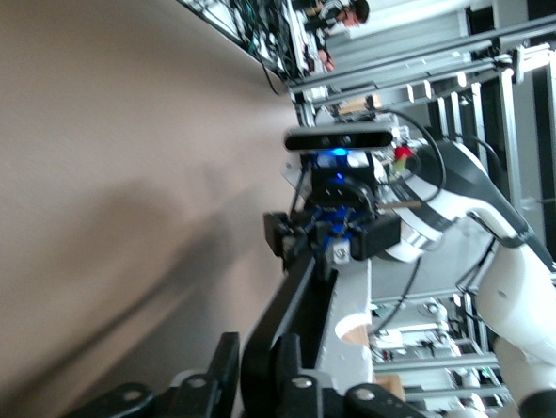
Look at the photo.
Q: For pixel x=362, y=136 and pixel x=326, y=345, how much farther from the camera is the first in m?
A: 0.13
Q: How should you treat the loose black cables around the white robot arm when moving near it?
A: Keep clear of the cables so they don't get snagged or pulled.
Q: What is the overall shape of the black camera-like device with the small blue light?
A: A long bar with rounded ends
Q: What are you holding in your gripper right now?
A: Nothing that can be seen
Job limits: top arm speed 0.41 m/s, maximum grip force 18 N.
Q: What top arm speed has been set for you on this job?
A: 0.41 m/s
